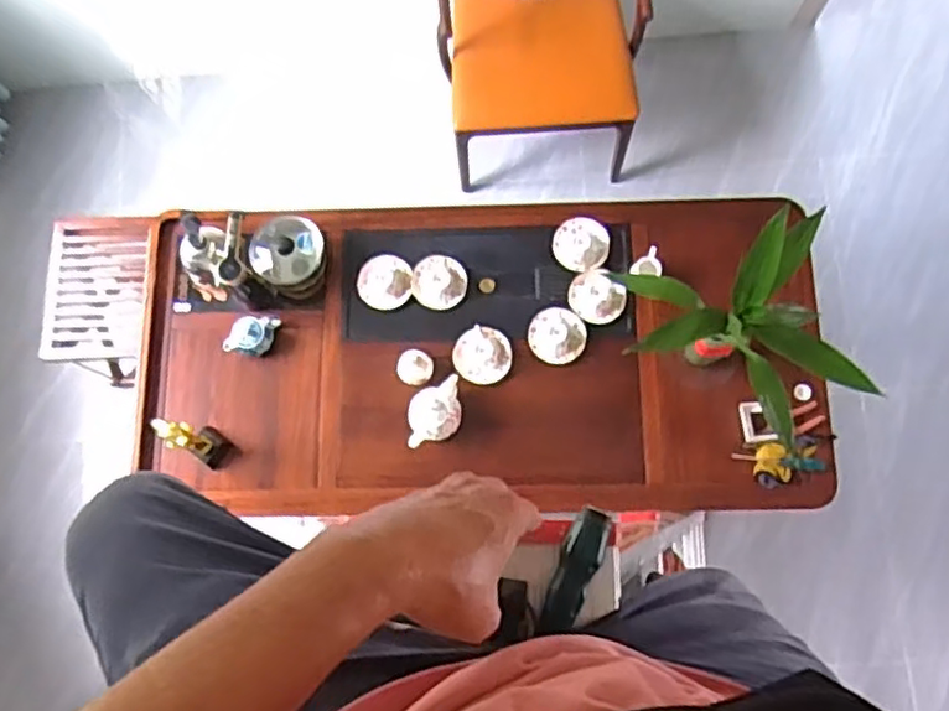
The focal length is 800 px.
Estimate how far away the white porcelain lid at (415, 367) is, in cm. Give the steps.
Edges: (415, 348), (415, 387)
True span ≈ 8.9 cm
Span in the image = 387 − 348 = 39 px
Depth = focal length × true span ÷ span in the image = 800 × 8.9 ÷ 39 = 182.6 cm
